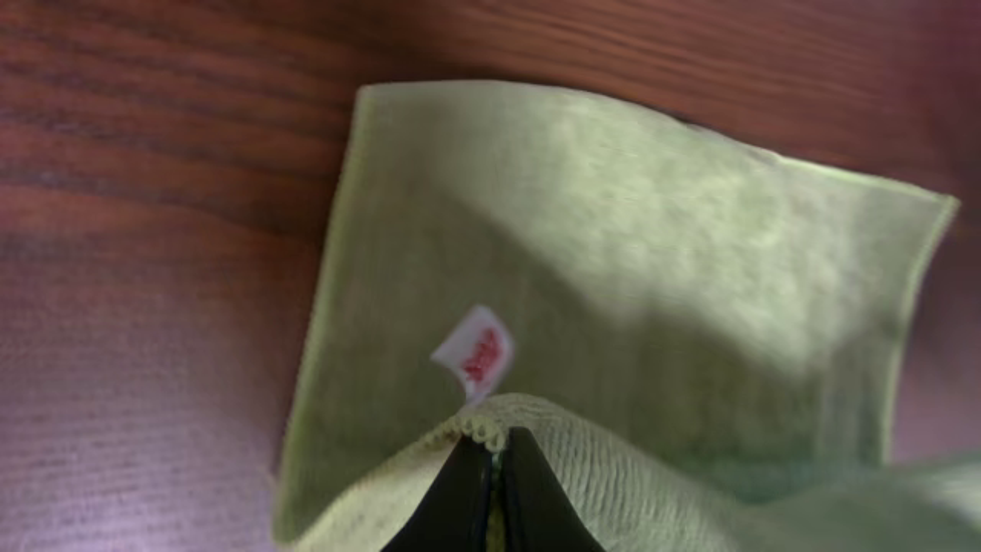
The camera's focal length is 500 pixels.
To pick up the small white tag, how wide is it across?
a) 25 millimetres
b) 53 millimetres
a) 25 millimetres
